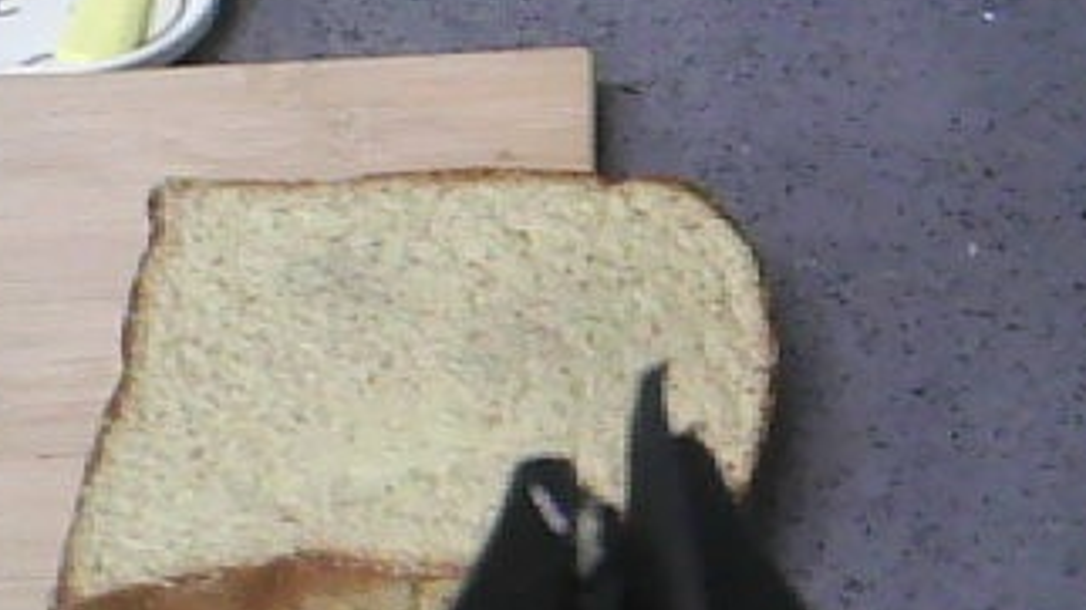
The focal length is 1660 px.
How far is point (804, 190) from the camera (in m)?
0.431
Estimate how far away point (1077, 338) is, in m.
0.390
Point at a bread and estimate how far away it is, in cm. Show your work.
Pixel: (352, 348)
Edges: (105, 420), (769, 396)
Span in pixels = √((769 - 105)² + (420 - 396)²) = 664 px
Actual span ≈ 13.9 cm
Distance from the camera = focal length × actual span / span in pixels = 1660 × 13.9 / 664 = 34.8 cm
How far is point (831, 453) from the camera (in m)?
0.370
